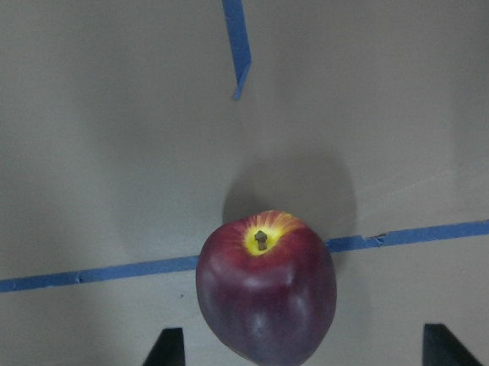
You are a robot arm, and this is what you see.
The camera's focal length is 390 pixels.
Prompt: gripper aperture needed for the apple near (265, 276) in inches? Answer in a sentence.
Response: Side to side, the width of the apple near (265, 276) is about 3.1 inches.

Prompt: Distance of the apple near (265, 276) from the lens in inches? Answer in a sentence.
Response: The camera is separated from the apple near (265, 276) by 7.4 inches.

